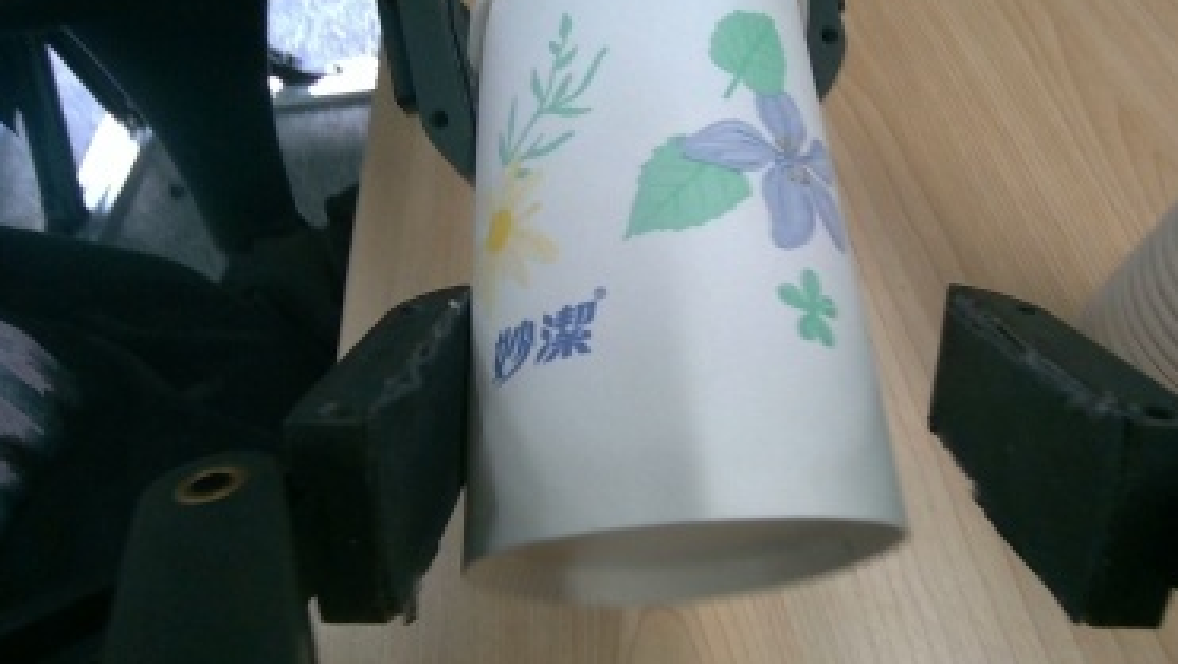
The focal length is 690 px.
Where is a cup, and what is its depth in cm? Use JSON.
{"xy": [674, 274], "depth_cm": 7.7}
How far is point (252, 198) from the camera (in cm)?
46.2
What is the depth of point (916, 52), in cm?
33.0
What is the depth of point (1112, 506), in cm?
6.9
